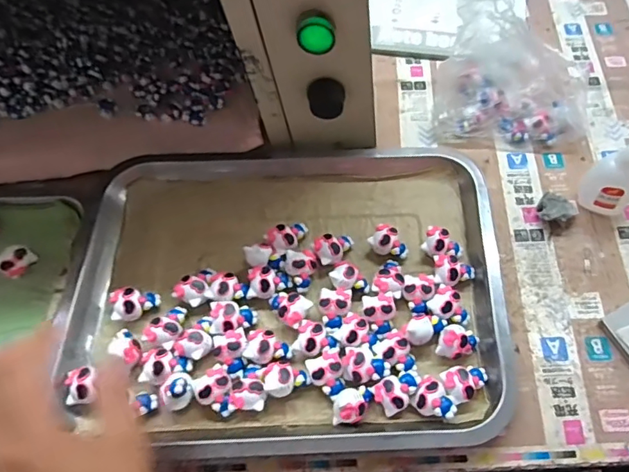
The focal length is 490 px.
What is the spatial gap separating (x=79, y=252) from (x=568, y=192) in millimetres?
433

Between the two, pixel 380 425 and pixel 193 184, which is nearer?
pixel 380 425

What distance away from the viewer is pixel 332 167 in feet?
1.546

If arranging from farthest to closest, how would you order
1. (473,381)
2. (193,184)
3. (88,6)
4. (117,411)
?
(88,6) → (193,184) → (473,381) → (117,411)

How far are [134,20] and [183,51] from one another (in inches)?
2.53

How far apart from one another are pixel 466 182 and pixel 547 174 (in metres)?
0.086

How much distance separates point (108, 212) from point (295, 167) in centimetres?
16.5

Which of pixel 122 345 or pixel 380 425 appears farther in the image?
pixel 122 345

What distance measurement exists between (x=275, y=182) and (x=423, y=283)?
173mm

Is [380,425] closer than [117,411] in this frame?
No

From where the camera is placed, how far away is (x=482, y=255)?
0.399 meters

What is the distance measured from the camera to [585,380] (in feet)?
1.148

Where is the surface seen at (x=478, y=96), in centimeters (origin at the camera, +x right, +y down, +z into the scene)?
(16.9, -14.4, 48.1)

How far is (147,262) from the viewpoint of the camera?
44.5 centimetres

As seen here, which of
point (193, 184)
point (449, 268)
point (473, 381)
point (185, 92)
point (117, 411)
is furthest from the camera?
point (185, 92)

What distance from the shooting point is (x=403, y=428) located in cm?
35.0

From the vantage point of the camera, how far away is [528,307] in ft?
1.269

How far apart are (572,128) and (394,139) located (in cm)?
17.4

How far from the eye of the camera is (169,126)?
507mm

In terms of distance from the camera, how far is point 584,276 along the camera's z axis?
0.391 m

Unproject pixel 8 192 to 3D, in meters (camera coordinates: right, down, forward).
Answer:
(-0.273, -0.039, 0.500)

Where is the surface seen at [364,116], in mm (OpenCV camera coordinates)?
(49, -111, 452)

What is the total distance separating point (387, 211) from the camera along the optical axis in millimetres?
445
